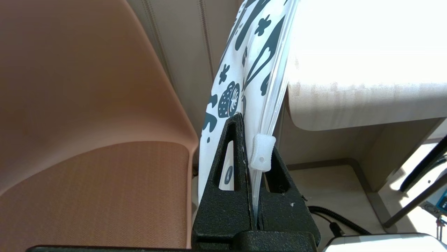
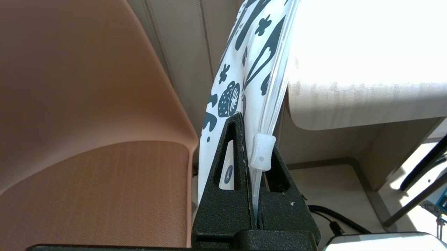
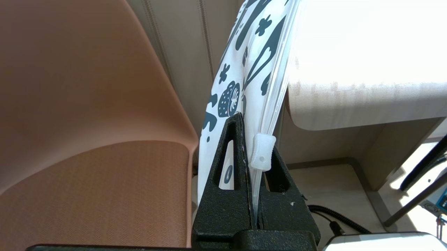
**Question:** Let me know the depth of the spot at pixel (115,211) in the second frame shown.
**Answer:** approximately 48.7 centimeters

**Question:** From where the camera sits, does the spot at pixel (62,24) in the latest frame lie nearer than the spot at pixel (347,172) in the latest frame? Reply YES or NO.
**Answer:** YES

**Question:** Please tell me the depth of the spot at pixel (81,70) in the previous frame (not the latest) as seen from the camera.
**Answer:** approximately 54.2 centimeters

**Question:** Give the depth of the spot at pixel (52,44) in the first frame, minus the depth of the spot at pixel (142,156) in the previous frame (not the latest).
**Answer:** -14.0 centimeters

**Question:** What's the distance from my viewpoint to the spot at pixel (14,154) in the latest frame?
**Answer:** approximately 61.5 centimeters

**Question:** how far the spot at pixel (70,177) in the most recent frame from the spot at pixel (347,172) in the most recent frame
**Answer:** approximately 131.0 centimeters

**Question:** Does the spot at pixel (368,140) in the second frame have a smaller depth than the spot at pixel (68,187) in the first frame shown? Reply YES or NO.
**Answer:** NO

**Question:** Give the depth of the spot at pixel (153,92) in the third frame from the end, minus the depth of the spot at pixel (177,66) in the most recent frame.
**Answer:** -10.0 centimeters

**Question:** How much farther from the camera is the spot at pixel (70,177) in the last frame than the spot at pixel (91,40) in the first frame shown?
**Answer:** 7.9 centimeters

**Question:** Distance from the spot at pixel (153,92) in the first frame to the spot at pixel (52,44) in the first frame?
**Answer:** approximately 23.4 centimeters

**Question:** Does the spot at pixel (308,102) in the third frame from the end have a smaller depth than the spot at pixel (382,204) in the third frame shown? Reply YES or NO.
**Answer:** YES

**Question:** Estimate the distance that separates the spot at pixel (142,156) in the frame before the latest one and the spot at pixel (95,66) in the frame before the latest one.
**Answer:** approximately 25.4 centimeters

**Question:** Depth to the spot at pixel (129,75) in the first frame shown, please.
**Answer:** approximately 57.5 centimeters

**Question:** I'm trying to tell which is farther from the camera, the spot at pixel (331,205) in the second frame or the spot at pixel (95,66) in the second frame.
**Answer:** the spot at pixel (331,205) in the second frame

